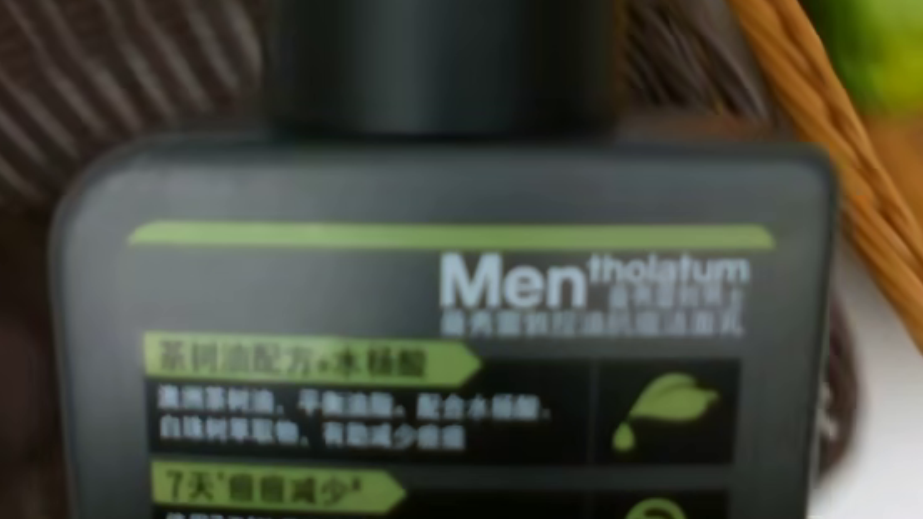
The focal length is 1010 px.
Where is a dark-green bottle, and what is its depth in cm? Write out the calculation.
Pixel: (444, 374)
Edge pixels: (55, 275), (827, 275)
Apparent size = 827 - 55 = 772 px
Real size ≈ 5.5 cm
Depth = focal length × real size / apparent size = 1010 × 5.5 / 772 = 7.2 cm
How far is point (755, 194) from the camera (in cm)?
7.1
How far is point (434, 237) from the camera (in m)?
0.07
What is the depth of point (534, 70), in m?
0.08
